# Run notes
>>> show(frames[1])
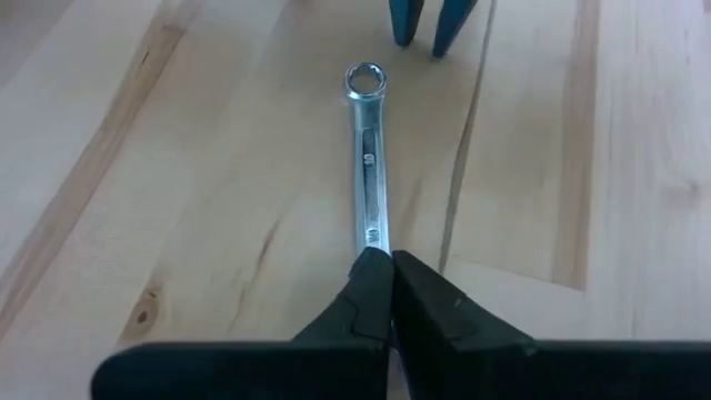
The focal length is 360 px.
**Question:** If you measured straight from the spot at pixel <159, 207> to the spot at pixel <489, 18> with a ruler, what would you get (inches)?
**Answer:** 4.0 in.

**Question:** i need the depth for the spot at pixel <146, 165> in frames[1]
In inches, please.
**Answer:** 3.5 in.

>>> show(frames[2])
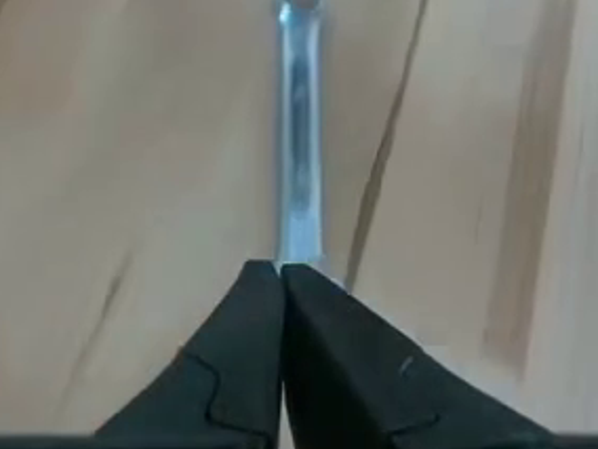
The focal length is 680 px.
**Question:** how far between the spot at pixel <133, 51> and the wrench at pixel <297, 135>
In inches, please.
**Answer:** 2.1 in.

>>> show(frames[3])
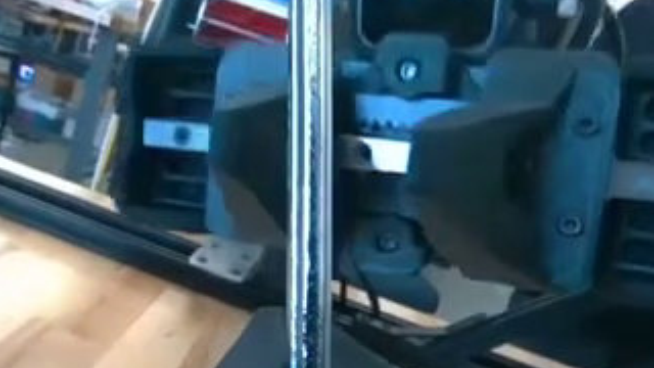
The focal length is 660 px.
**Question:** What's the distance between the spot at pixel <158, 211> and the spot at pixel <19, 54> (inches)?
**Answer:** 124.4 in.

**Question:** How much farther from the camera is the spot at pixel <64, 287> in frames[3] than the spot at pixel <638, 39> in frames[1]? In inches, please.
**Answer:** 14.2 in.

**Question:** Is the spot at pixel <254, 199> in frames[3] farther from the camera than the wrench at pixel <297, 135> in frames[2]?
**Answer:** No.

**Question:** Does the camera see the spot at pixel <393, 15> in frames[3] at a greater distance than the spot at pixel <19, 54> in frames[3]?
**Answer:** No.

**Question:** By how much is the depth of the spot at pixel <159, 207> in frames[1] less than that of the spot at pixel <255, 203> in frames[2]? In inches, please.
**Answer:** 3.6 in.

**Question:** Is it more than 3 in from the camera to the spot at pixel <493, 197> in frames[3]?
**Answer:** Yes.

